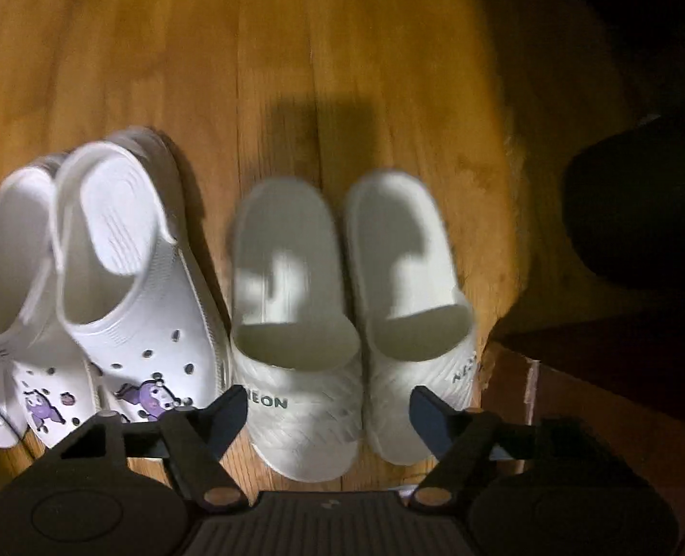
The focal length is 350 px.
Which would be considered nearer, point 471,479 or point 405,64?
point 471,479

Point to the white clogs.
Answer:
(134, 284)

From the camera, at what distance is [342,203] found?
0.987ft

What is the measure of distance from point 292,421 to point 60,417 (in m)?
0.185

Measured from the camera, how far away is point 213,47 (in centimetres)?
28.1

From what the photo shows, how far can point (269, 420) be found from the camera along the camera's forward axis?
240 millimetres

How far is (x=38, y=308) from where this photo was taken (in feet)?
0.594

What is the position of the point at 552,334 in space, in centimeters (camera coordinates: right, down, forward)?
(20.5, 5.1, 31.1)

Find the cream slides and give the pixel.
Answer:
[298,312]

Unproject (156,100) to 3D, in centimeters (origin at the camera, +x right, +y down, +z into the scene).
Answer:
(-16.6, -16.7, 27.5)

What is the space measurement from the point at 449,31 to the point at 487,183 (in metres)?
0.178

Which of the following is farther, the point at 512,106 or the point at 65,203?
the point at 512,106

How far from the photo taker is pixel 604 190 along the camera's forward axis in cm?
29.0

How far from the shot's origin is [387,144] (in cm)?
31.2

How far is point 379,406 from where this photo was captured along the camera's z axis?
0.851ft

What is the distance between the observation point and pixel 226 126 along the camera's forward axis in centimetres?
28.5

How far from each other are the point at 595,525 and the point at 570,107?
0.473 metres

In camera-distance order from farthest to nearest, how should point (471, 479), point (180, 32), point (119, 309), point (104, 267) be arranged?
point (180, 32) > point (104, 267) > point (119, 309) > point (471, 479)

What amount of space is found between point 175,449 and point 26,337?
0.700ft
